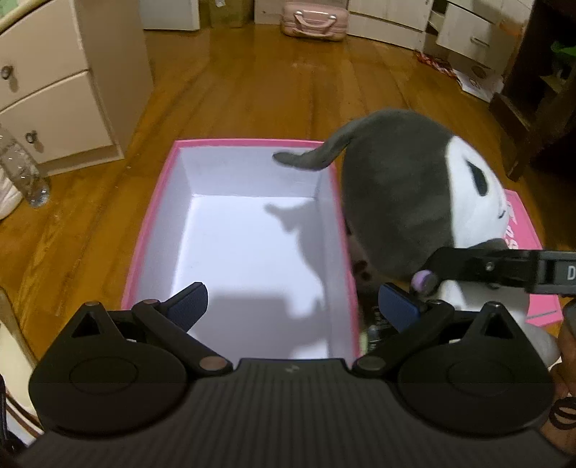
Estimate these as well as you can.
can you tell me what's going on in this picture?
a black gripper is near a grey and white stuffed animal beside an open white box with pink edges on a wooden floor.
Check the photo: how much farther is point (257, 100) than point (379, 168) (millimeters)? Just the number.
443
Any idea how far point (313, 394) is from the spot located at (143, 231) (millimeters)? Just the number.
251
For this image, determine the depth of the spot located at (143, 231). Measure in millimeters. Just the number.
245
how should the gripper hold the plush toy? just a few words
gently, by its soft body
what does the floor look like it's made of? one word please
wood
